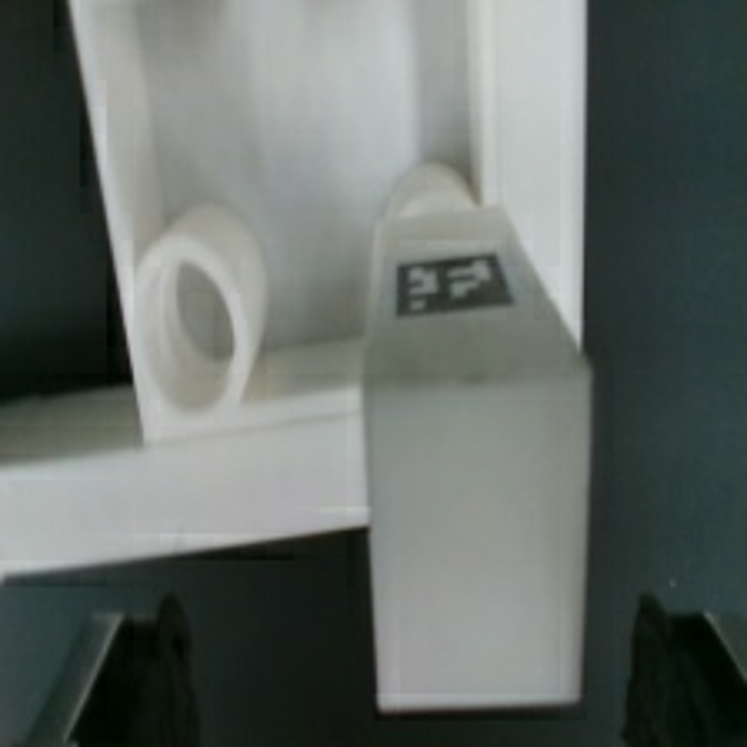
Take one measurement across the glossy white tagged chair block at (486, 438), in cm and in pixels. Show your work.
True span ≈ 3.0 cm
Edges: (368, 438), (588, 438)
Span in pixels = 588 − 368 = 220 px
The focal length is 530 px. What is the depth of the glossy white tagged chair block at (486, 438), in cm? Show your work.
Depth = focal length × true span ÷ span in pixels = 530 × 3.0 ÷ 220 = 7.2 cm
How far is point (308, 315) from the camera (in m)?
0.171
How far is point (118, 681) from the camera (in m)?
0.074
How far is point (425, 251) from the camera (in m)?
0.115
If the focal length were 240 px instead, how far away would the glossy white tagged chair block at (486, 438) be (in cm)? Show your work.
Depth = focal length × true span ÷ span in pixels = 240 × 3.0 ÷ 220 = 3.3 cm
